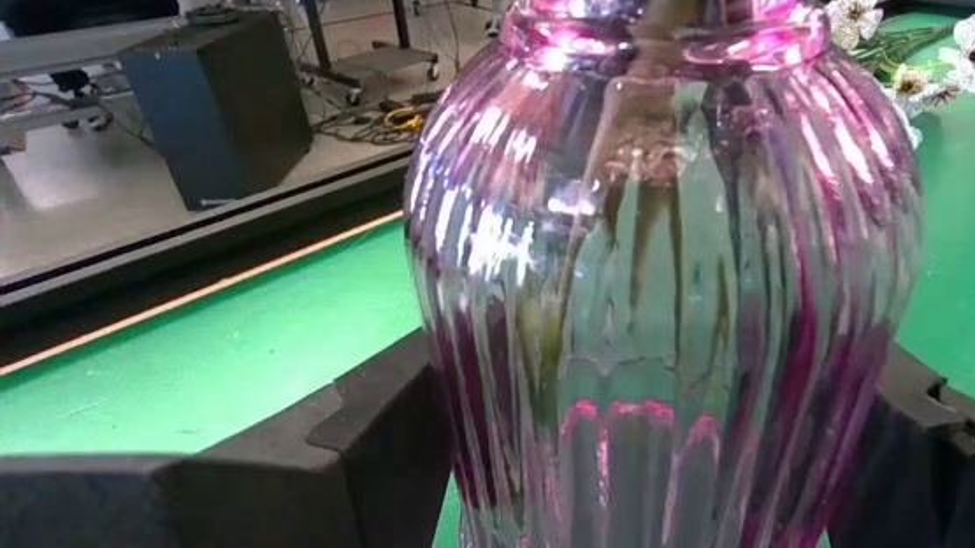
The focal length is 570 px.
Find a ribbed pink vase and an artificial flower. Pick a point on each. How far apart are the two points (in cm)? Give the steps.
Ribbed pink vase: at (664, 204), depth ~ 5.8 cm
Artificial flower: at (852, 13), depth ~ 32.9 cm
Offset in the image plane ~ 20.2 cm
Depth offset = 32.9 - 5.8 = 27.1 cm
Total distance = sqrt(offset in the image plane**2 + depth offset**2) = sqrt(20.2**2 + 27.1**2) = 33.8 cm
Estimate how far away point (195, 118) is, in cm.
175.3
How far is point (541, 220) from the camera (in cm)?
6.0
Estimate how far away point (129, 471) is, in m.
0.03
